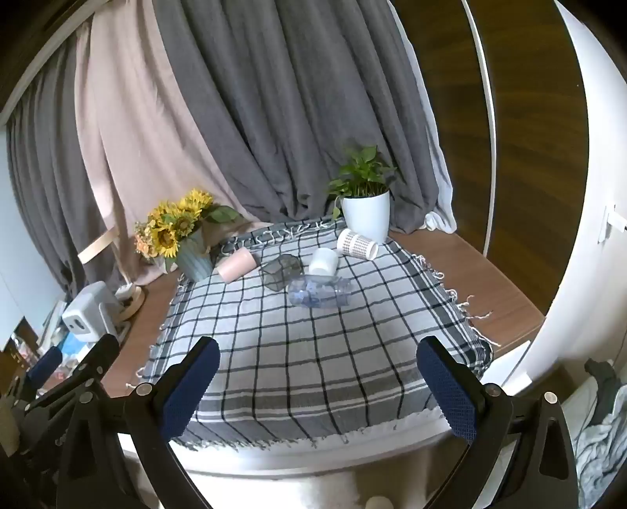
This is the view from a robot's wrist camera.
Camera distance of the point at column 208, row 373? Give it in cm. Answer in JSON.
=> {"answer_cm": 9.0}
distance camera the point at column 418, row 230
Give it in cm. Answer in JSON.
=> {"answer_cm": 71.2}
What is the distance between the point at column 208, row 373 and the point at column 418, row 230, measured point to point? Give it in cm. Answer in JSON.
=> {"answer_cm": 74.3}
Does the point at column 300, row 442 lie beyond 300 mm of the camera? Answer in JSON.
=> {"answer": true}
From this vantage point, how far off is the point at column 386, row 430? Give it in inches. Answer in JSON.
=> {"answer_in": 16.0}
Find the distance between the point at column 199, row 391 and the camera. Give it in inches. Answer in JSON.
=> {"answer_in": 3.2}
